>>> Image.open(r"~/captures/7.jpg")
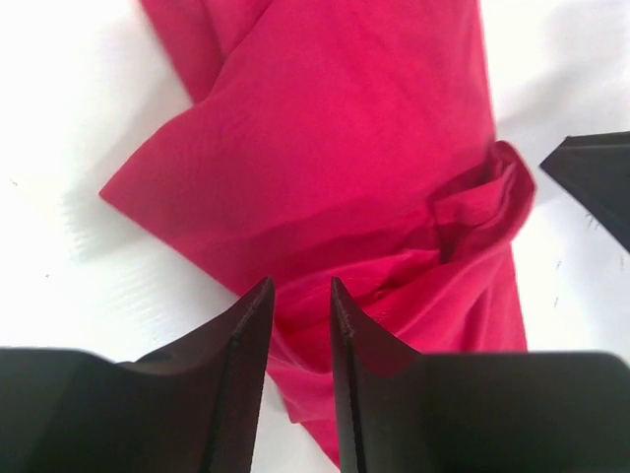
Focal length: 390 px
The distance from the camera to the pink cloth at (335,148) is 19.0cm.
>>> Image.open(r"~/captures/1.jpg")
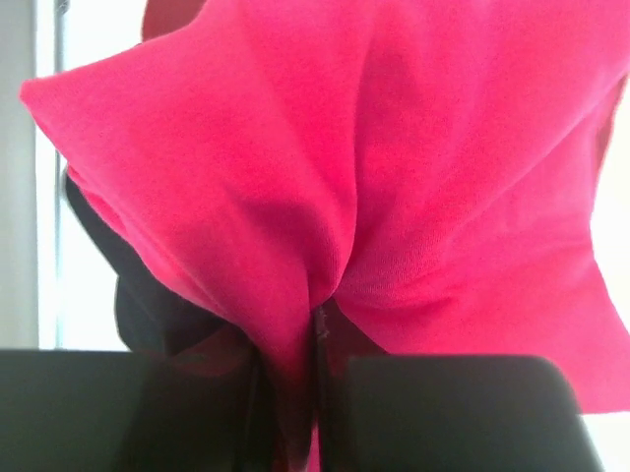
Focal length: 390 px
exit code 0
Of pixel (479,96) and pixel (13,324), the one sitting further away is pixel (13,324).
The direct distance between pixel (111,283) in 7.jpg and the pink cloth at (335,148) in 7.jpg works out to 11.9cm.
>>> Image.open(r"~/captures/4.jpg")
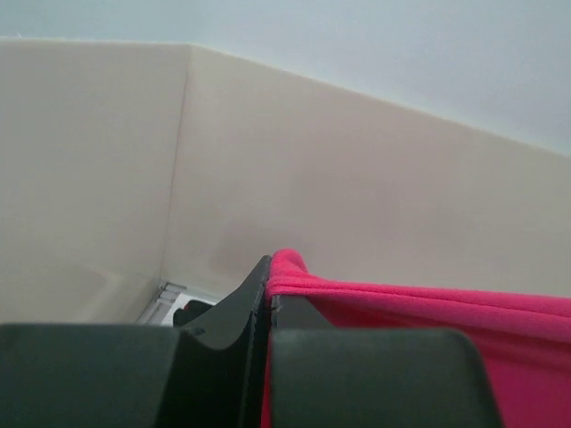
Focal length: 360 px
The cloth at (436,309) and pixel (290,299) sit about 4.6cm from each other.
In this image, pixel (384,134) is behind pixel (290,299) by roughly 58.0cm.
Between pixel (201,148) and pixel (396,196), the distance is 40.3cm.
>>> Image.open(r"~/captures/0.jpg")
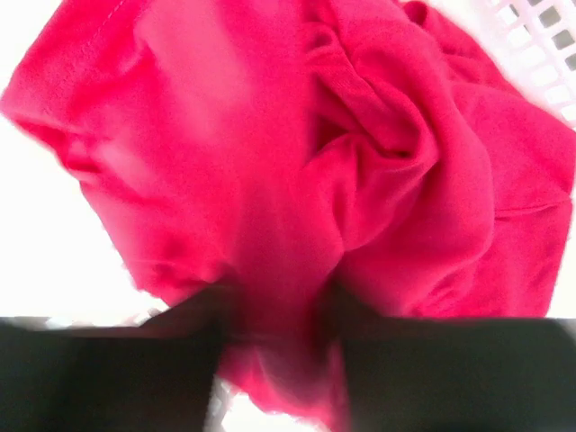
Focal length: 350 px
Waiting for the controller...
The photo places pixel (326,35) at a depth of 12.6cm.
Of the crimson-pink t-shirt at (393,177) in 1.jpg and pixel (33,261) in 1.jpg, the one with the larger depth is pixel (33,261) in 1.jpg.
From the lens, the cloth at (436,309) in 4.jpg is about 10.8cm away.
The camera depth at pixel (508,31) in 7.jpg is 25.6cm.
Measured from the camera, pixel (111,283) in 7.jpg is 16.6cm away.
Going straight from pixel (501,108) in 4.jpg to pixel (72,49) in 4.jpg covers 68.4cm.
